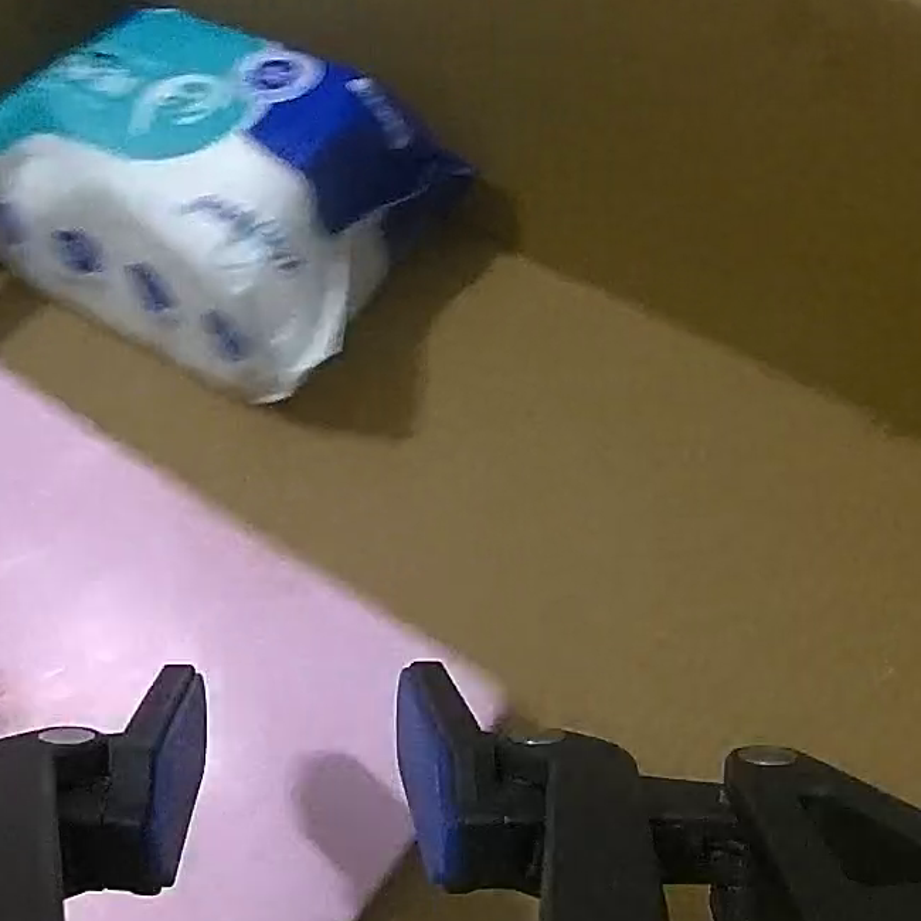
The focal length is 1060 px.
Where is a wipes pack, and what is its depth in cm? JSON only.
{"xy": [213, 186], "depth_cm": 23.2}
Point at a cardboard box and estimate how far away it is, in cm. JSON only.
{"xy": [866, 384], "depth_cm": 23.2}
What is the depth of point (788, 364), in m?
0.246
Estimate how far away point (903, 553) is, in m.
0.229
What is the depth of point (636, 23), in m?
0.201
